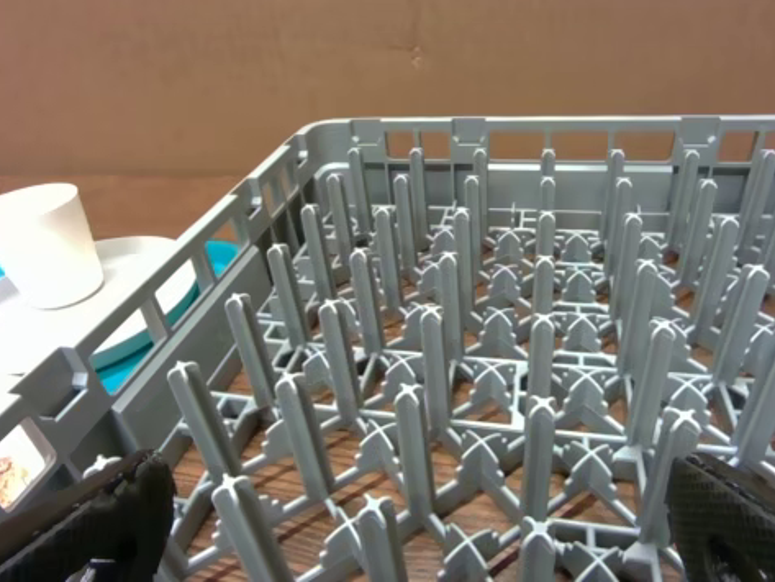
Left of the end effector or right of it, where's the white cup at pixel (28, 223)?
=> left
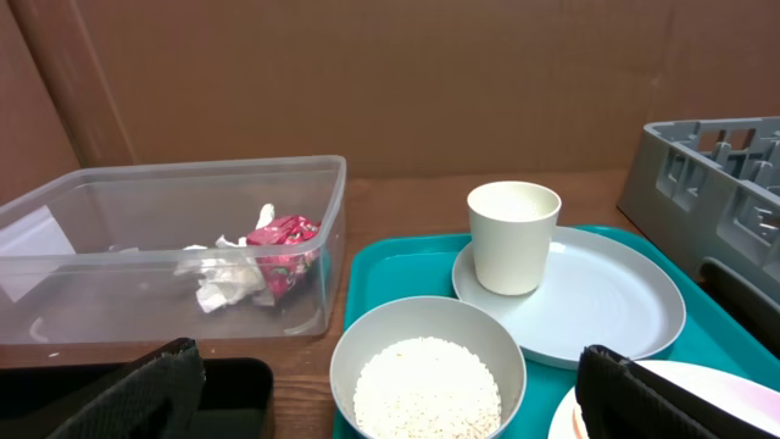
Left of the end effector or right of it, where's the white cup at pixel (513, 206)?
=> right
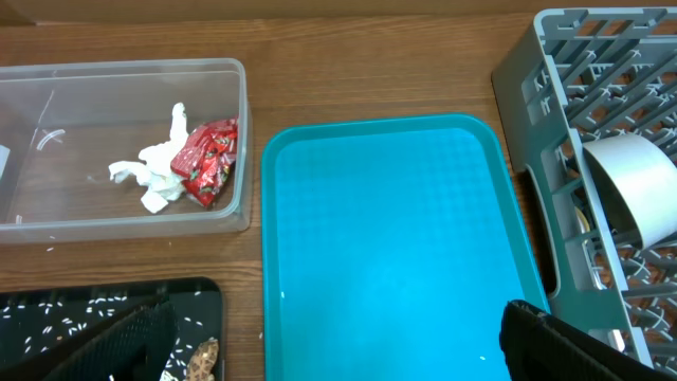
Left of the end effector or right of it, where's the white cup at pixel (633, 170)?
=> right
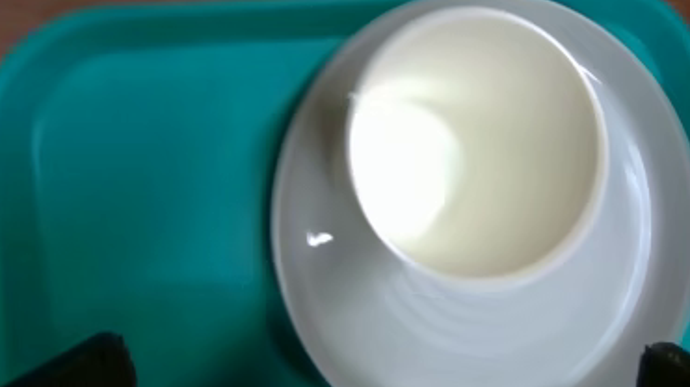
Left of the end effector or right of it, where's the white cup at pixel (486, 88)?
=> right
